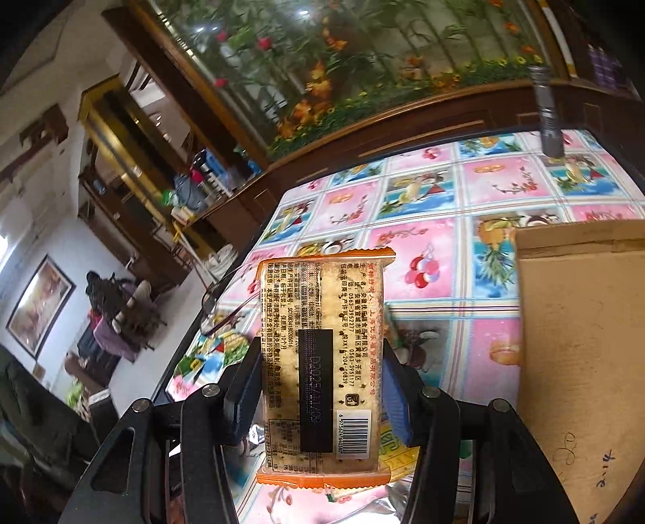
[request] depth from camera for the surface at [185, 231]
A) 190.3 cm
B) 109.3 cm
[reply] A)
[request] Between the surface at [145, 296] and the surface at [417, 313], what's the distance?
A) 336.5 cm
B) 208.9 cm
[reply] A)
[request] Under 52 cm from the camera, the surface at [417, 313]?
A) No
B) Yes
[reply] B)
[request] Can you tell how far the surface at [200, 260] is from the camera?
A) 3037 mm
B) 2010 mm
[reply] B)
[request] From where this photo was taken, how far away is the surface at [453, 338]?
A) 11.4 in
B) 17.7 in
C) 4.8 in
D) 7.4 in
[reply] D)
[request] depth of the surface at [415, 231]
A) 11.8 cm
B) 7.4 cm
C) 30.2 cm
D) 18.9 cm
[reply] C)
